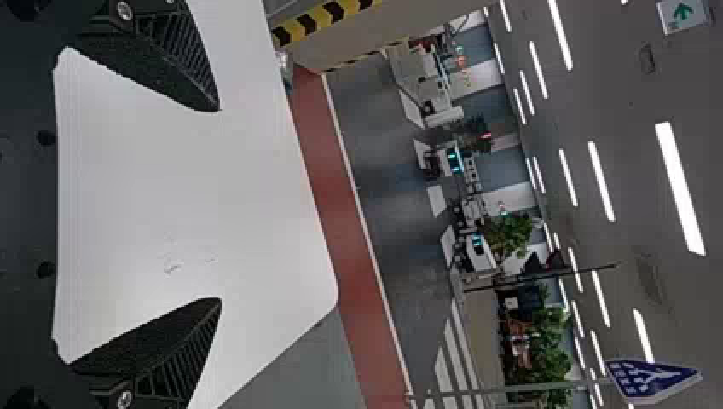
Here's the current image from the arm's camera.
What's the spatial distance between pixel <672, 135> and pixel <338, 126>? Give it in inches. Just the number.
117.8

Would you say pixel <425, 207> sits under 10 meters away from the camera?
Yes

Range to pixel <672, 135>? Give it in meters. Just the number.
3.281

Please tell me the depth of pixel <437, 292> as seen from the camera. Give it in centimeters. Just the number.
528.4

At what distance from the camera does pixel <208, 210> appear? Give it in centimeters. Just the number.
40.2

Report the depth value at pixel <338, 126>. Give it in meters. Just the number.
3.328

